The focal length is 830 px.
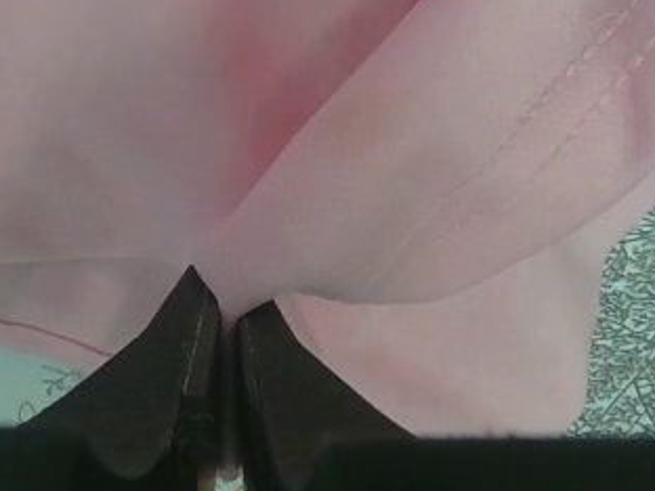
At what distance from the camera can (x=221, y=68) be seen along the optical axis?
0.189m

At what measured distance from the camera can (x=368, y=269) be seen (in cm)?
14.7

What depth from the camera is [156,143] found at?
0.197 m

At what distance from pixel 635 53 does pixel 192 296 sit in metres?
0.087

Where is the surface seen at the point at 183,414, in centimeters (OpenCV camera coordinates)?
(-1.5, 1.7, 8.3)

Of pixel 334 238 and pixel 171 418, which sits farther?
pixel 334 238

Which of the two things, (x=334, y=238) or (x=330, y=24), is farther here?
(x=330, y=24)

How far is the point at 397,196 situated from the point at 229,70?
66 millimetres

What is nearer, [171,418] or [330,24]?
[171,418]

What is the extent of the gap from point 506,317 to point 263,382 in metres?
0.144

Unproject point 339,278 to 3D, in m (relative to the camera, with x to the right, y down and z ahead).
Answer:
(0.002, 0.005, 0.144)

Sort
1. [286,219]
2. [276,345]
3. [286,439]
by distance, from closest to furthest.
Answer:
[286,439]
[276,345]
[286,219]

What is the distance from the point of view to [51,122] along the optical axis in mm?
193

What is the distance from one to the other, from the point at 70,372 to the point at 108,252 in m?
0.048

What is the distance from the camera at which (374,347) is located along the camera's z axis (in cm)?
21.3

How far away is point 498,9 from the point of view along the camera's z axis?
0.461 feet

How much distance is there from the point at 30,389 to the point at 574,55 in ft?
0.599

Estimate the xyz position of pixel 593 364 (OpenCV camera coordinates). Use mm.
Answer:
(78, 35, 256)

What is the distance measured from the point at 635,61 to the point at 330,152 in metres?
0.056

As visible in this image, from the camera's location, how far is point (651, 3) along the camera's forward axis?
0.144m

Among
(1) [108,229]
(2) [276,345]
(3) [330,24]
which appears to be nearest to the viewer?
(2) [276,345]

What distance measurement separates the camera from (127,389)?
0.088 m

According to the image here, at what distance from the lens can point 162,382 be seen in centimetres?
9.0
